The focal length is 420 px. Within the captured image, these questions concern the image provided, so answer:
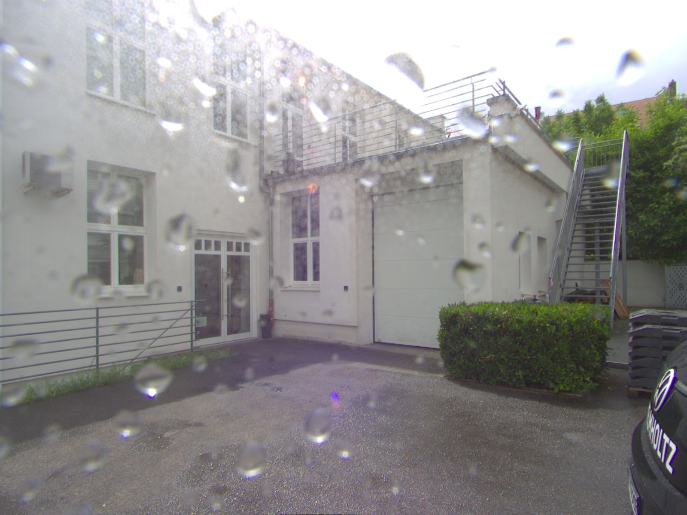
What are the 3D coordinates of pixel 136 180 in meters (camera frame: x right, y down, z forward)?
(-4.47, -1.59, 8.88)

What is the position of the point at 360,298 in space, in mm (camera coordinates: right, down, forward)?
(355, 893, 9534)

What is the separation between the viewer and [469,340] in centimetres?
588

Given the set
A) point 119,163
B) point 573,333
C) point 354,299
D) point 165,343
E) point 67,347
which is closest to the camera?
point 573,333

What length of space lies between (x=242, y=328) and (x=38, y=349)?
5.13 meters

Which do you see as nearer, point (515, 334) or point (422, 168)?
point (515, 334)

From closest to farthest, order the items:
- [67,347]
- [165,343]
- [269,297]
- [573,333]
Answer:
1. [573,333]
2. [67,347]
3. [165,343]
4. [269,297]

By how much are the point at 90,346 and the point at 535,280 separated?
9.61 metres

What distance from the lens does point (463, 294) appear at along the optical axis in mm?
8795

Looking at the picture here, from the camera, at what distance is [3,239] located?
6.36m

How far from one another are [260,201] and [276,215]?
53 cm

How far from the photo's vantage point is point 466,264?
875 centimetres

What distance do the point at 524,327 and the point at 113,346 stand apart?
7.06 m

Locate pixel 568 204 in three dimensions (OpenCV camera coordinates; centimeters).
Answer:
(613, -140, 1196)

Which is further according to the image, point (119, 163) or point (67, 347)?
point (119, 163)

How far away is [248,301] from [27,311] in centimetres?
546

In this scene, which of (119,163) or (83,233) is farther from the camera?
(119,163)

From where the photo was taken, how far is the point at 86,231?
7.43 m

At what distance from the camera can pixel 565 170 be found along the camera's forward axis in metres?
12.3

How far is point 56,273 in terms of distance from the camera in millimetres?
6995

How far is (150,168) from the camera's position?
849 centimetres

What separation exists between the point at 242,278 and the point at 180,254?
2367mm

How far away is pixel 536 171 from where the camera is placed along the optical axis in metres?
9.84
